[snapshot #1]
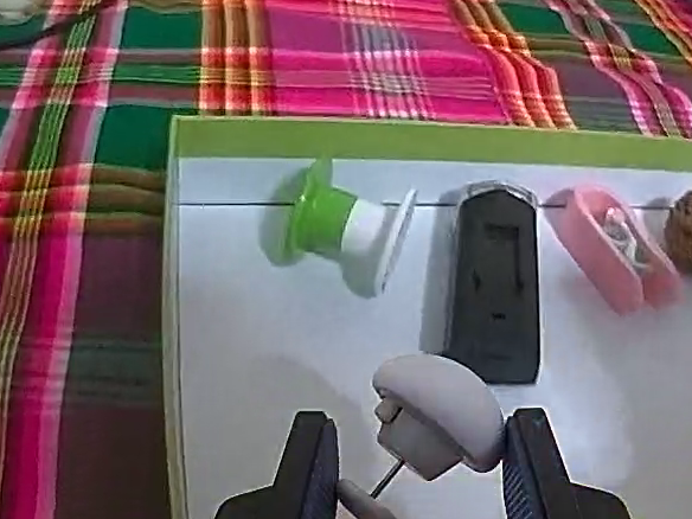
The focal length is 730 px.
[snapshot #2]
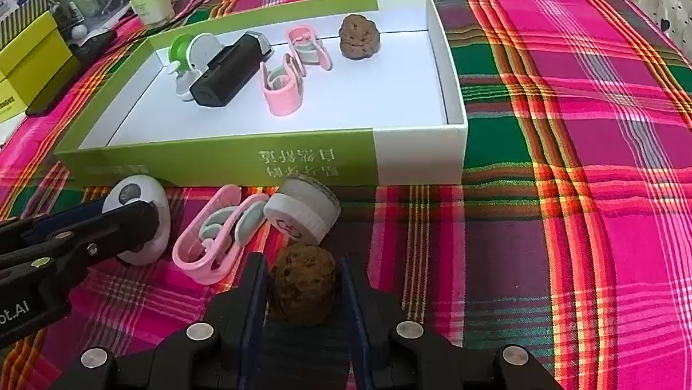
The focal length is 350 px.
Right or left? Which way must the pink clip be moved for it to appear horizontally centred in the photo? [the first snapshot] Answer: left
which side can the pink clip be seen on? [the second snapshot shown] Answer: left
